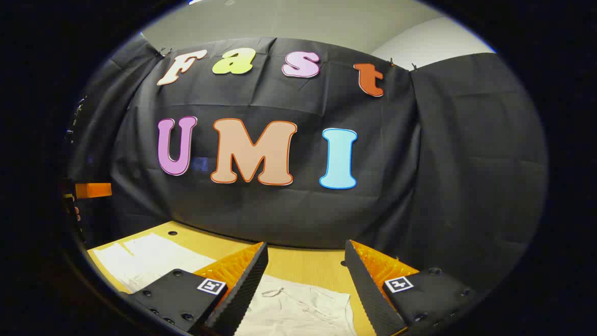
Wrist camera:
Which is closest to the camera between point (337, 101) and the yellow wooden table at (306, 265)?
yellow wooden table at (306, 265)
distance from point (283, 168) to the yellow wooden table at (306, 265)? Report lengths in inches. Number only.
17.7
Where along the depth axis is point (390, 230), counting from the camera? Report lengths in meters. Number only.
0.675
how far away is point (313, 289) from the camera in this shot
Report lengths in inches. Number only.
14.4
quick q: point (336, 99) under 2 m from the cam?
Yep.
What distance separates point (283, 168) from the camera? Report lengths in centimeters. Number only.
65.2
